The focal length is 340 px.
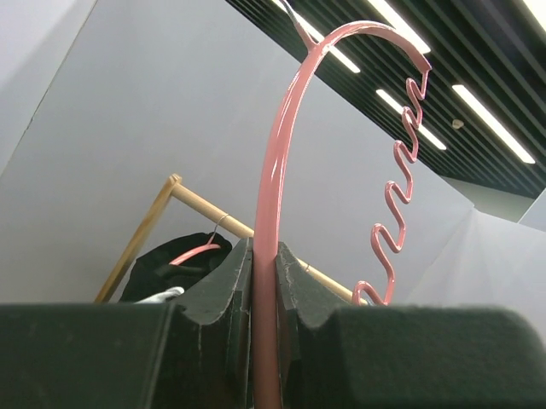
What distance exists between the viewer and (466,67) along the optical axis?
2.62m

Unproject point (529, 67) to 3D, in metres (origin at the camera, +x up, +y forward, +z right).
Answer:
(1.004, 2.372, 1.887)

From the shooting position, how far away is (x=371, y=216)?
102.0 cm

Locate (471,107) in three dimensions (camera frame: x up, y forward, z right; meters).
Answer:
(0.917, 3.037, 1.882)

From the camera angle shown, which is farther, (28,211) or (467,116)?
(467,116)

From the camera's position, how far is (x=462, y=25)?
238.2 centimetres

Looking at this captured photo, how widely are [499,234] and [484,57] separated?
2.09 m

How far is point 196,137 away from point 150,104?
0.13 metres

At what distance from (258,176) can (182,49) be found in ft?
1.18

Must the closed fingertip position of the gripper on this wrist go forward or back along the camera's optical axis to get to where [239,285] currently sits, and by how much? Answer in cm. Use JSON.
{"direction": "back", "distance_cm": 5.6}

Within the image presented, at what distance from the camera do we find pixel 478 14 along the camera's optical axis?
220.8 centimetres

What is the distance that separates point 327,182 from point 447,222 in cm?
47.5

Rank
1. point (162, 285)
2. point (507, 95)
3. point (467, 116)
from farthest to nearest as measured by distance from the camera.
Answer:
point (467, 116) > point (507, 95) > point (162, 285)

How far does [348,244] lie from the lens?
1.03m

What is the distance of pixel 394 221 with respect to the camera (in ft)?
3.45

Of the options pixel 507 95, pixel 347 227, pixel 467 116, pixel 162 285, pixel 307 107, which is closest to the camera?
pixel 162 285

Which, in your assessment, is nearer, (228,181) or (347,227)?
(228,181)

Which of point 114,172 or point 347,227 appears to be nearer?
point 114,172

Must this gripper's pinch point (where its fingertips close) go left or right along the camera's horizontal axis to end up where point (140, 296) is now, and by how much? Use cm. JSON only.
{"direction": "left", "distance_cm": 20.5}

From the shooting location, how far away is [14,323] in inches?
1.28

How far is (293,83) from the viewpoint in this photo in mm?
167

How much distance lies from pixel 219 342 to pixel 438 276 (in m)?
1.21

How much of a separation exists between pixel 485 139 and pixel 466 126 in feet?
0.76

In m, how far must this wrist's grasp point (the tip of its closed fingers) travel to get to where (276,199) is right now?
0.03

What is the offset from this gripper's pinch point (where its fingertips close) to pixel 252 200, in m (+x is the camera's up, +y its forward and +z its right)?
(0.037, 0.774, -0.038)

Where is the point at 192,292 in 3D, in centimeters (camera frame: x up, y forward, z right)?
(-2.2, 8.8, -1.9)

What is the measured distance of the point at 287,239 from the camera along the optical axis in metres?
0.97
